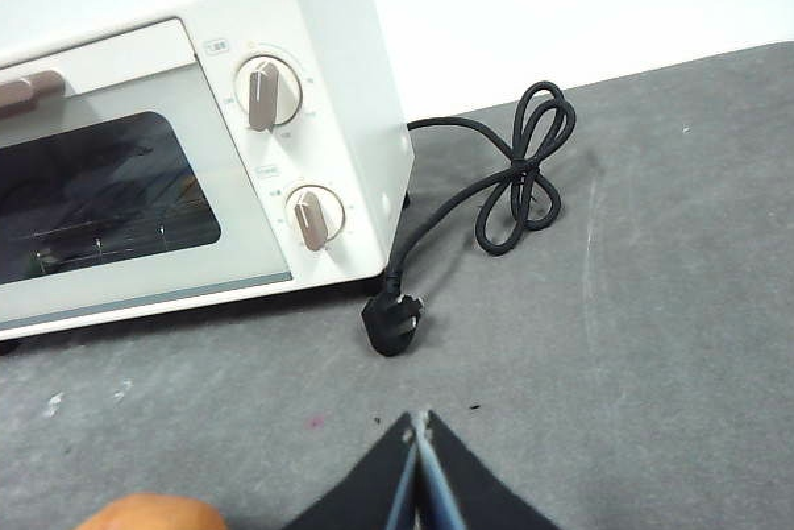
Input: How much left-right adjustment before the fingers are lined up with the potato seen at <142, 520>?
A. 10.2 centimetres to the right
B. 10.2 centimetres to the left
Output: B
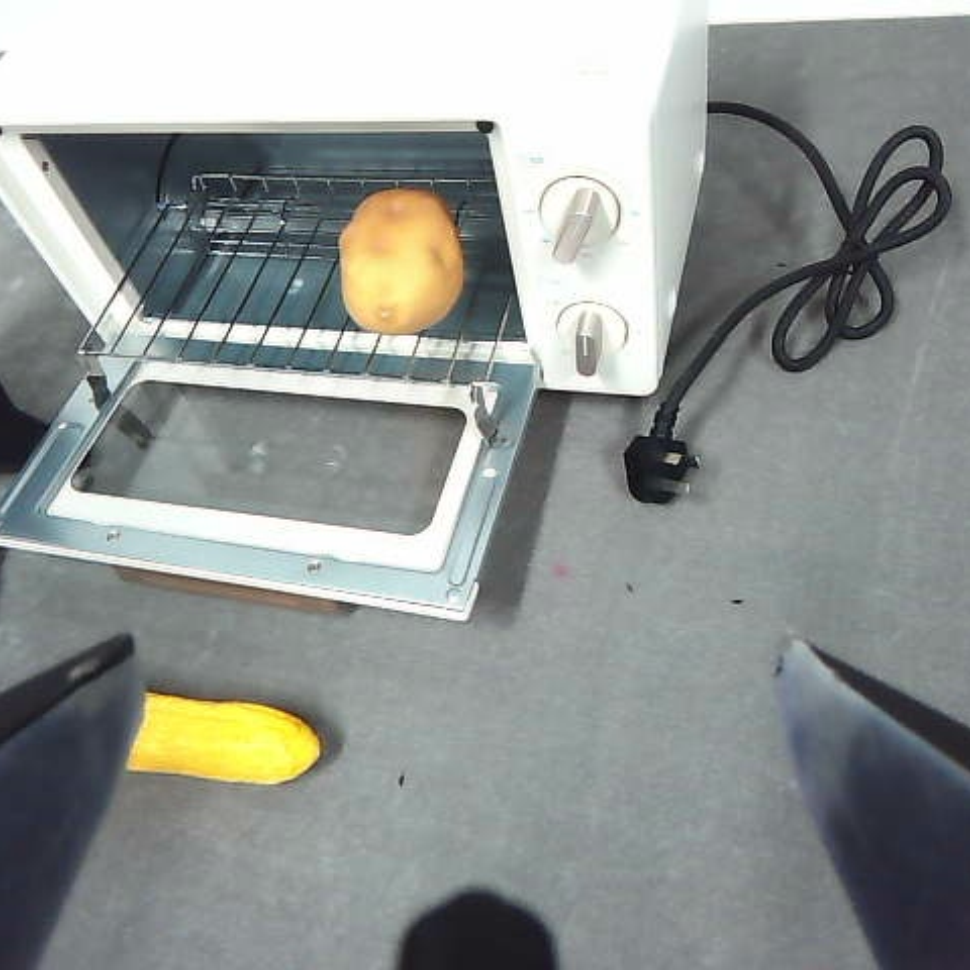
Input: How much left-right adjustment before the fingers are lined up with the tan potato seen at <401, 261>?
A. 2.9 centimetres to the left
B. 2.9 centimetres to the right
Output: A
